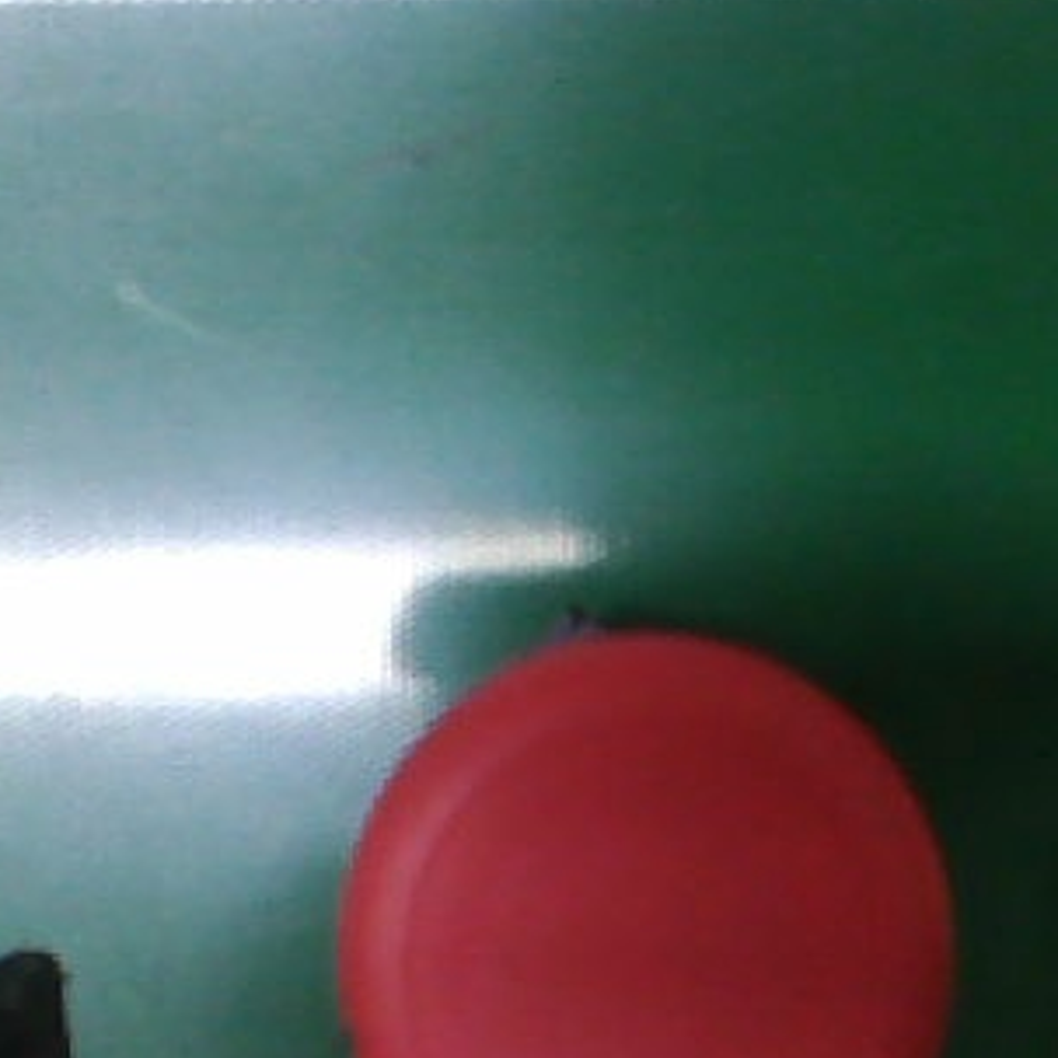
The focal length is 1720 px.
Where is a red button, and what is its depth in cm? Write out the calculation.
Location: (651, 892)
Edges: (343, 956), (951, 956)
Apparent size = 951 - 343 = 608 px
True size ≈ 4.4 cm
Distance = focal length × true size / apparent size = 1720 × 4.4 / 608 = 12.4 cm
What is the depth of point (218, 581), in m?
0.182
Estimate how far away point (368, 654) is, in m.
0.182
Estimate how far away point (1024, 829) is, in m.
0.183
